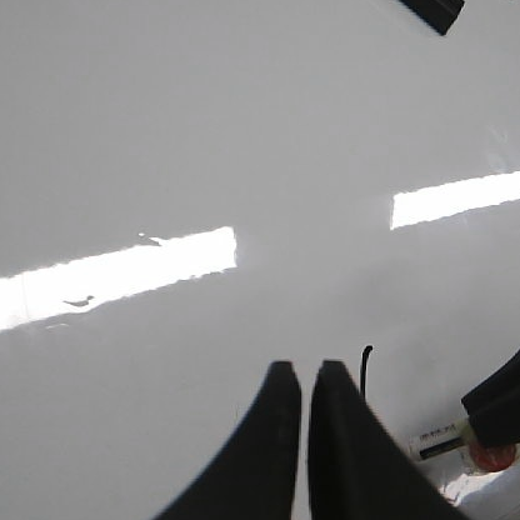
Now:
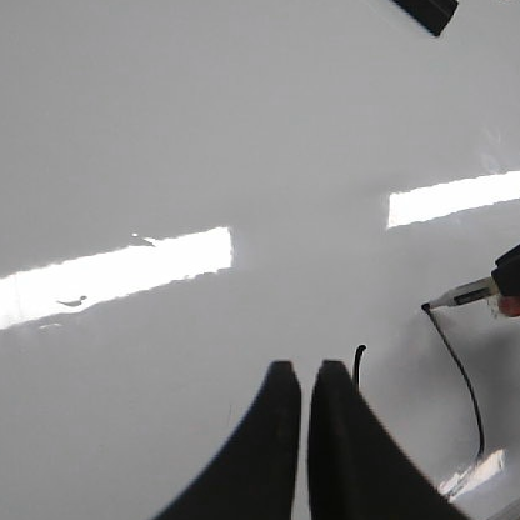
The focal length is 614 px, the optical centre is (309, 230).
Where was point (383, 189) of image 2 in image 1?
[387, 189]
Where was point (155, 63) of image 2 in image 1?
[161, 62]
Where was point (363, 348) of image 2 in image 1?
[370, 348]
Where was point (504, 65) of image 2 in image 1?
[510, 64]
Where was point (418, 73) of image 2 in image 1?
[423, 72]
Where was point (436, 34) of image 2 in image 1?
[443, 33]
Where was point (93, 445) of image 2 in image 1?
[99, 446]
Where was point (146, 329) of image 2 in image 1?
[153, 329]
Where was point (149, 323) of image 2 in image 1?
[155, 323]
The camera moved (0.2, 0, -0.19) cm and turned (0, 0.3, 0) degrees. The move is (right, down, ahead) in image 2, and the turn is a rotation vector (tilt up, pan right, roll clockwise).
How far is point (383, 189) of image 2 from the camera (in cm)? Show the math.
Same point in image 1: (387, 189)
Lens distortion: small
Without the rotation = (387, 189) rotated by (0, -0.3, 0) degrees = (384, 189)
Parallax in x = 384 - 383 = 1 px, too small to triangulate
Depth by eye ≈ 54.5 cm
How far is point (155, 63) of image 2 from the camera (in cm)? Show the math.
Same point in image 1: (161, 62)
Lens distortion: small
Without the rotation = (161, 62) rotated by (0, -0.3, 0) degrees = (158, 62)
Parallax in x = 158 - 155 = 3 px, too small to triangulate
Depth by eye ≈ 47.9 cm
